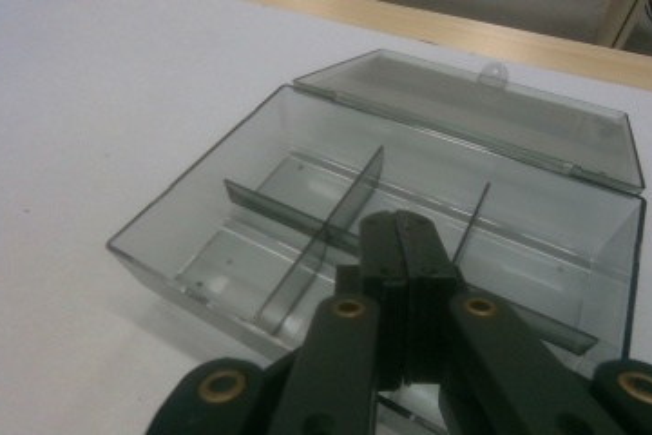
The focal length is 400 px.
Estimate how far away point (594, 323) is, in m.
0.158
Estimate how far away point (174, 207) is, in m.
0.175
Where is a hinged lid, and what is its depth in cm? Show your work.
Position in the image: (555, 131)
Opposite edges: (350, 60), (636, 153)
Size in pixels = sqrt((636 - 350)^2 + (153 - 60)^2) = 301 px
Actual size: about 20.6 cm
Distance from the camera = focal length * actual size / size in pixels = 400 * 20.6 / 301 = 27.4 cm
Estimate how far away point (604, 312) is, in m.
0.154
